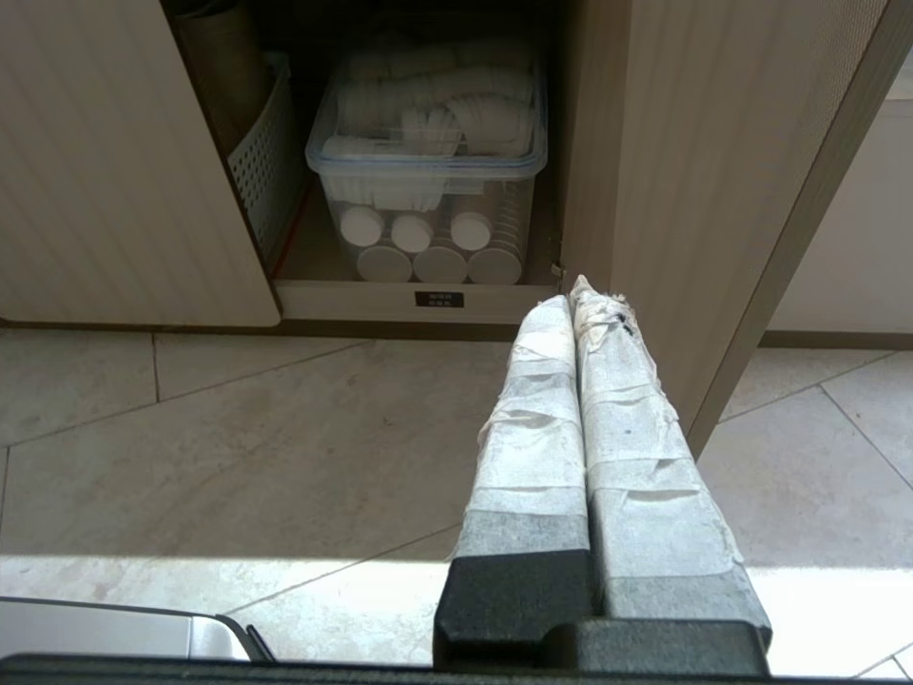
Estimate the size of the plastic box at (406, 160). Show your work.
Actual span ≈ 30.0 cm
Edges: (307, 159), (545, 163)
Span in the image = √((545 − 307)² + (163 − 159)²) = 238 px
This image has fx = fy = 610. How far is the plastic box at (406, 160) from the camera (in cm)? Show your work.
Depth = focal length × actual span / span in the image = 610 × 30.0 / 238 = 76.9 cm
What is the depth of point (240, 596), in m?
0.71
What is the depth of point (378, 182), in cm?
78.4
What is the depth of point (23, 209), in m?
0.74
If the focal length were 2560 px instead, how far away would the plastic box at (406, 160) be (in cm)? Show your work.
Depth = focal length × actual span / span in the image = 2560 × 30.0 / 238 = 322.7 cm
